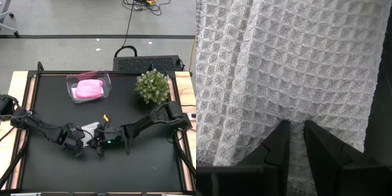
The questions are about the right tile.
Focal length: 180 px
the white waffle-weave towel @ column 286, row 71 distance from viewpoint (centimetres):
9.9
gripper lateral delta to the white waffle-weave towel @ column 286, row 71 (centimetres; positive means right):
-0.8
